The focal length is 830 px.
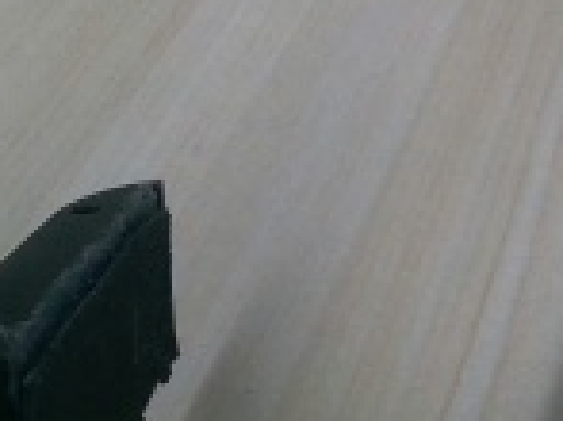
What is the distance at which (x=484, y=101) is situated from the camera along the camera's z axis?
0.139 meters

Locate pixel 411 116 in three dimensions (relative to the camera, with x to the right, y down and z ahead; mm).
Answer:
(22, -16, 138)

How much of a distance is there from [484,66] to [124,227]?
8.2 centimetres

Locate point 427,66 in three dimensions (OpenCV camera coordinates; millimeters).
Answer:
(26, -25, 142)

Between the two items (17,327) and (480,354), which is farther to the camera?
(480,354)

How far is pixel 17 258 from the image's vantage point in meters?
0.079

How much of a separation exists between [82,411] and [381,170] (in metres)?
0.072

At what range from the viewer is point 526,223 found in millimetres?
130

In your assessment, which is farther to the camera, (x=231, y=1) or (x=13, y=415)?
(x=231, y=1)

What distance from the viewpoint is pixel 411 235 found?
5.11 inches

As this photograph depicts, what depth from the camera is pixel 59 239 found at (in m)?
0.081

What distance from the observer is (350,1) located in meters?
0.148

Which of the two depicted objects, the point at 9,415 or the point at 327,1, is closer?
the point at 9,415

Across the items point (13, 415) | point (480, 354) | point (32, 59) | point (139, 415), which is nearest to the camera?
point (13, 415)

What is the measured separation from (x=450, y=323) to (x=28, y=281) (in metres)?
0.069

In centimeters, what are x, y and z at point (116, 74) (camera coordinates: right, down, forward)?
(-2.7, -2.3, 14.3)

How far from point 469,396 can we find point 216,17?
77 mm

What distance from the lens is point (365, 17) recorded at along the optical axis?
0.481 feet

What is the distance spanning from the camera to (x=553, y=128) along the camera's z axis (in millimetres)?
137

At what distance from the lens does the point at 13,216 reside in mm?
133

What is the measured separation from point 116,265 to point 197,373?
4.7 cm

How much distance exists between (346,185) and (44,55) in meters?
0.055

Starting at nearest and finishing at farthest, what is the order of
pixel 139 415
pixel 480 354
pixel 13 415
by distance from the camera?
pixel 13 415, pixel 139 415, pixel 480 354
